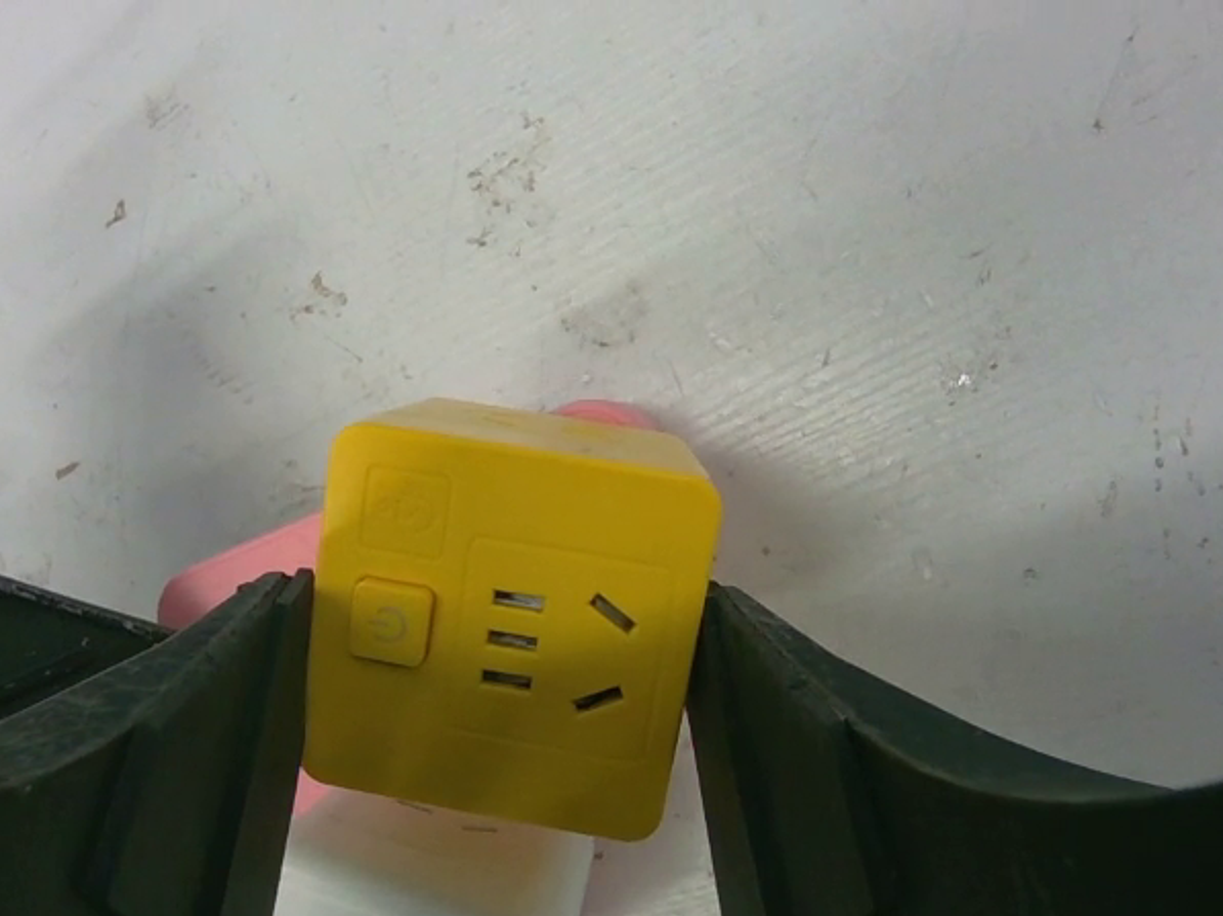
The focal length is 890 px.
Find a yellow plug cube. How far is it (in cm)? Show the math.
Position in the image: (521, 523)
Edge pixels: (315, 578), (692, 645)
Size in pixels = √((692 - 315)² + (645 - 578)²) = 383 px
True size ≈ 5.7 cm
Distance from the camera = focal length · true size / size in pixels = 890 · 5.7 / 383 = 13.2 cm
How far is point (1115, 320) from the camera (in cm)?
18.2
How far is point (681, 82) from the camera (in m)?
0.223
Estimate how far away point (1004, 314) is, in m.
0.191
